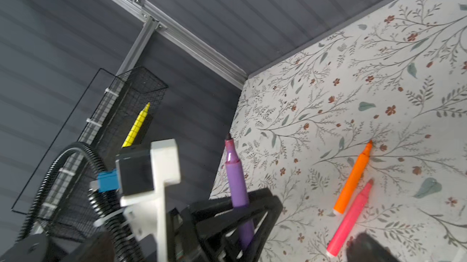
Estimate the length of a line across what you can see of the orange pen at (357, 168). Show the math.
Real span ≈ 12.1 cm
Edge pixels: (336, 214), (371, 140)
Apparent span = √((371 − 336)² + (214 − 140)²) = 82 px
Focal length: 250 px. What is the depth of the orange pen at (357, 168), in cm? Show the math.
Distance = focal length × real span ÷ apparent span = 250 × 12.1 ÷ 82 = 36.9 cm
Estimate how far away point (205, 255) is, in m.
0.18
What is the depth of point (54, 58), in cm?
63.5
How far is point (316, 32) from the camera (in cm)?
67.8
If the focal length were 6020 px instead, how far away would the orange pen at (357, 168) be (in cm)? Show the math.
Distance = focal length × real span ÷ apparent span = 6020 × 12.1 ÷ 82 = 888.3 cm
